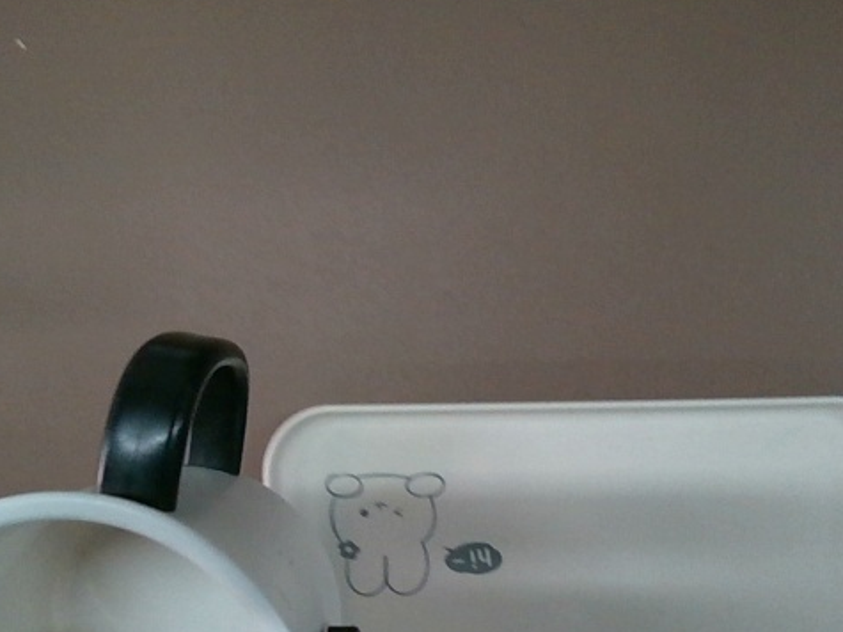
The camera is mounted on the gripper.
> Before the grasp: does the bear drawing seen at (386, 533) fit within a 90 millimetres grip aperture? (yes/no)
yes
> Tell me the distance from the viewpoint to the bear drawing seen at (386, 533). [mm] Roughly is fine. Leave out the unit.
350
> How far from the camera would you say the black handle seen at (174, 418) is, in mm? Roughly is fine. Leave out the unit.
134
